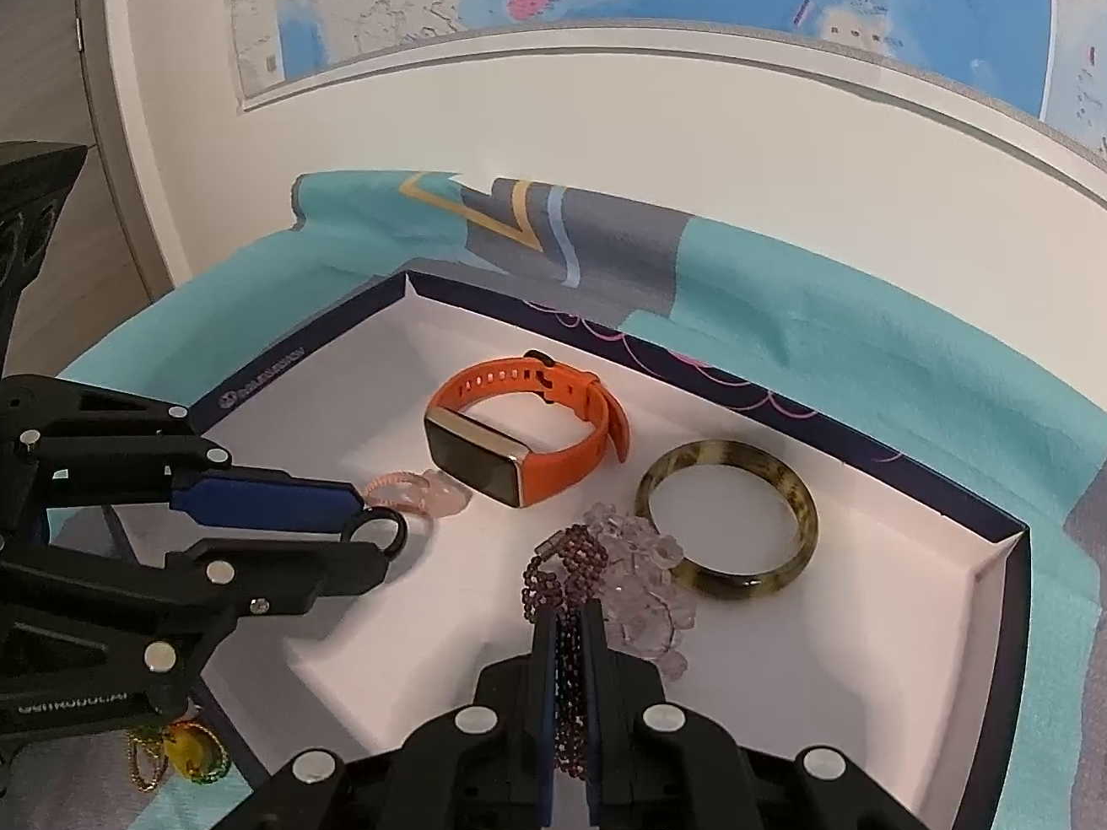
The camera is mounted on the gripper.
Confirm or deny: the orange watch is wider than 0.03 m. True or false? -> True.
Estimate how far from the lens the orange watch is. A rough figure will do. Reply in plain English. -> 0.16 m or so.
